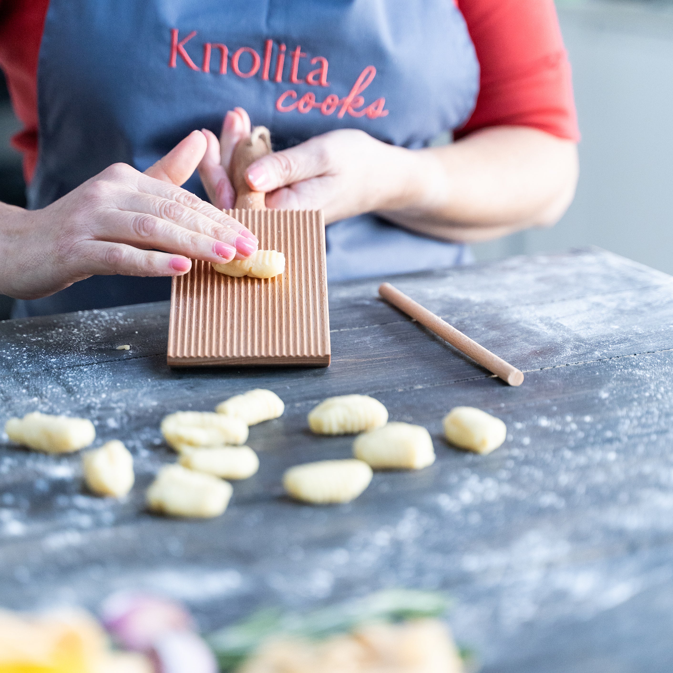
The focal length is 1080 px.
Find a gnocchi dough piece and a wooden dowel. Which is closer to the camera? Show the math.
Gnocchi dough piece: at (51, 433), depth ≈ 45.4 cm
Wooden dowel: at (451, 335), depth ≈ 55.3 cm
Depths: 45.4 < 55.3
Closer to the camera: gnocchi dough piece
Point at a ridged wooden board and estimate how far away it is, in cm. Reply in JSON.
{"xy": [256, 302], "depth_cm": 53.8}
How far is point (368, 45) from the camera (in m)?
0.669
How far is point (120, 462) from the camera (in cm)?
43.8
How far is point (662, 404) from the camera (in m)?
0.496
